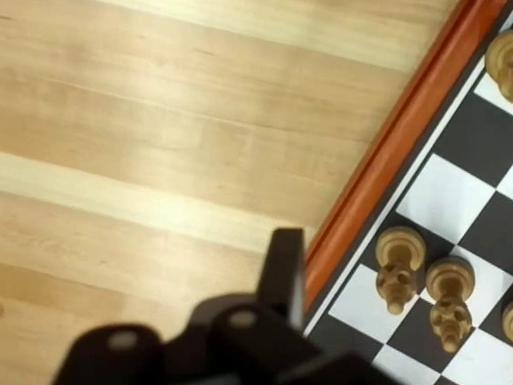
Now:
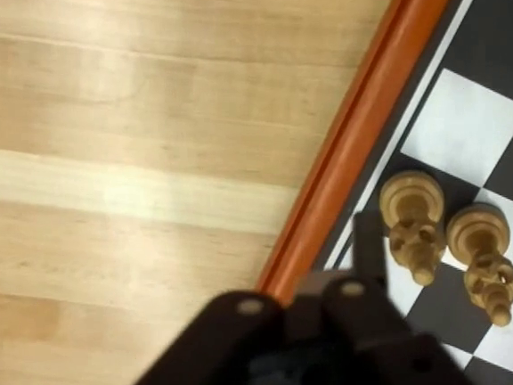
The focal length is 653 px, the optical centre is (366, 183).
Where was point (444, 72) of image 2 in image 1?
[433, 156]
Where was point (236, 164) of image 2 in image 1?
[272, 205]
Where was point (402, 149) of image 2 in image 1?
[396, 209]
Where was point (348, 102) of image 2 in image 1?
[361, 170]
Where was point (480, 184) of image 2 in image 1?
[455, 242]
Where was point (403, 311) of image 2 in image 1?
[389, 333]
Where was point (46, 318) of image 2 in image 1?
[113, 306]
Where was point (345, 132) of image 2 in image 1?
[356, 191]
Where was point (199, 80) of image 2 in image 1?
[251, 140]
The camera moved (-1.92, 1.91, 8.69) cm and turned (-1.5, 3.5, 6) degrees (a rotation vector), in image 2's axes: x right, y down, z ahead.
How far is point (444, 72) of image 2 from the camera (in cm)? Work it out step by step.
Match in image 1: (433, 156)
Lens distortion: small
With the camera's turn undone = (433, 156) rotated by (1.5, -3.5, -6) degrees = (389, 134)
Parallax in y = 134 - 72 = 62 px
Pixels from centre = 134 - 183 = -49 px
Depth = (focal length * move down - pixels from centre * move ahead) / parallax = (653 * 1.91 - (-49) * 8.69) / 62 = (1247.23 - (-425.81)) / 62 = 1673.04 / 62 = 27.0 cm
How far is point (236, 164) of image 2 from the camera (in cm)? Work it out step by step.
Match in image 1: (272, 205)
Lens distortion: small
With the camera's turn undone = (272, 205) rotated by (1.5, -3.5, -6) degrees = (233, 200)
Parallax in y = 200 - 164 = 36 px
Pixels from centre = 200 - 183 = 17 px
Depth = (focal length * move down - pixels from centre * move ahead) / parallax = (653 * 1.91 - 17 * 8.69) / 36 = (1247.23 - 147.73) / 36 = 1099.5 / 36 = 30.5 cm
